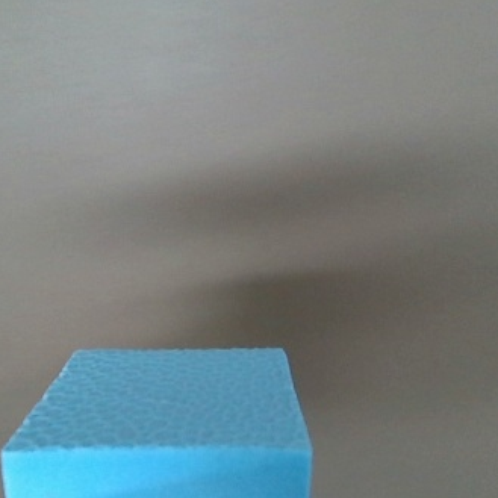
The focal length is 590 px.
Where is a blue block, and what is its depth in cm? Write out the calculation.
Location: (156, 469)
Edge pixels: (6, 497), (308, 497)
Size in the image = 308 - 6 = 302 px
Actual size ≈ 6.1 cm
Distance = focal length * actual size / size in the image = 590 * 6.1 / 302 = 11.9 cm
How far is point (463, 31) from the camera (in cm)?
27.2
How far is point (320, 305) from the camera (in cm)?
31.7
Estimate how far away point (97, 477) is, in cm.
12.0
